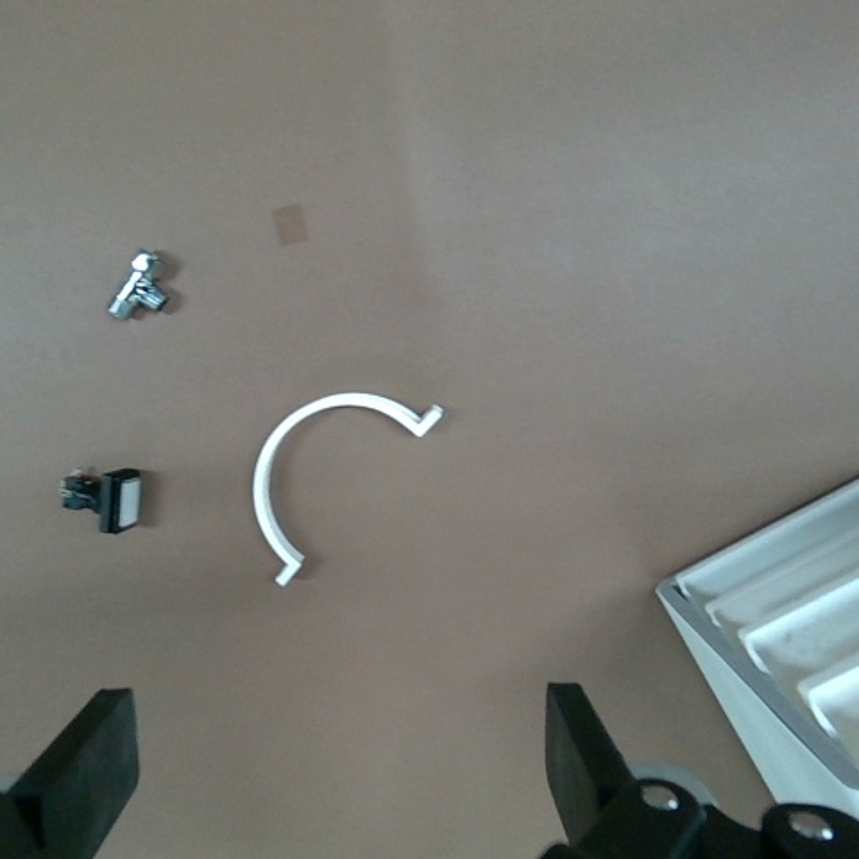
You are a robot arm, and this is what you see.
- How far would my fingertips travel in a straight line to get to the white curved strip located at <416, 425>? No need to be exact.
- 40cm
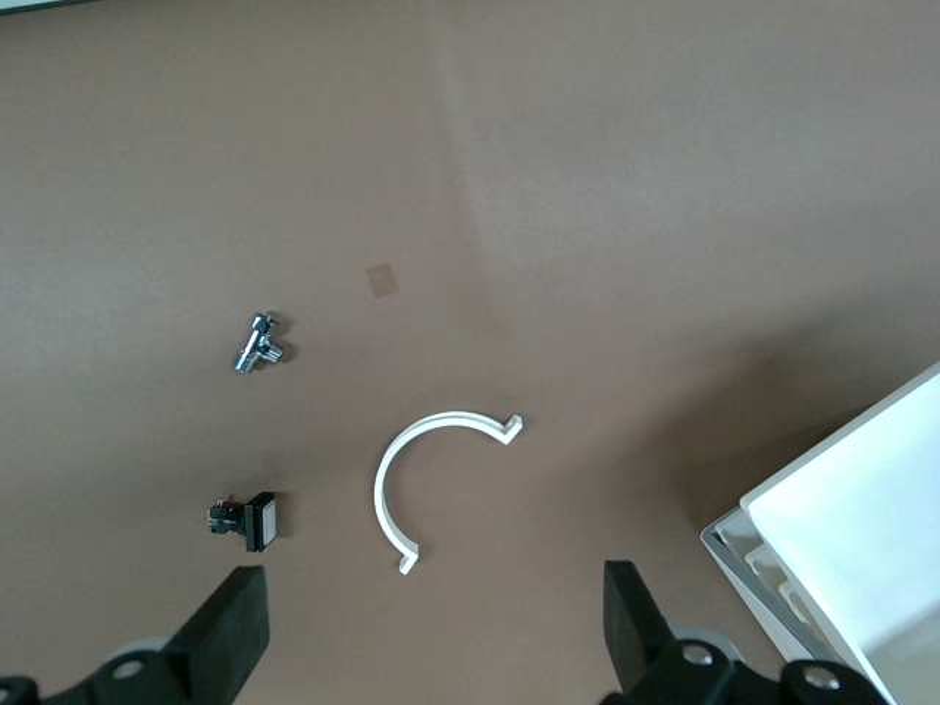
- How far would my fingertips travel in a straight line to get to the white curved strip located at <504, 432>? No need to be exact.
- 40cm
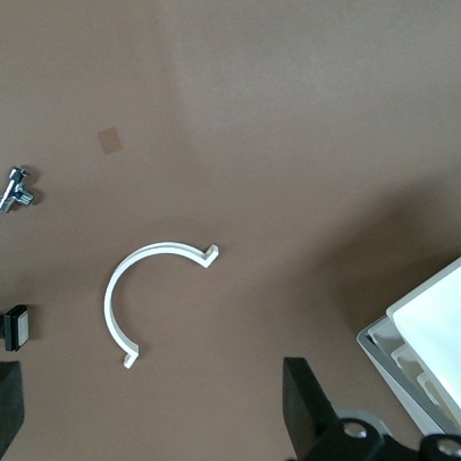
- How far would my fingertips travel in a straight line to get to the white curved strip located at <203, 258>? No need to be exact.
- 40cm
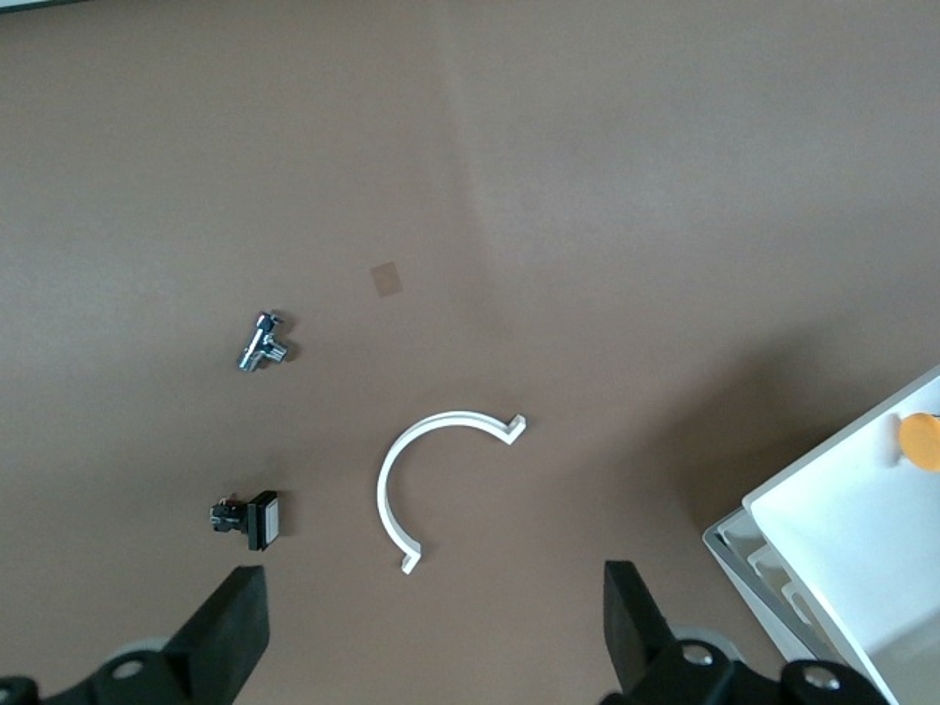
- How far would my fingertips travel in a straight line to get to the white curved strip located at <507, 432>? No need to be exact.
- 40cm
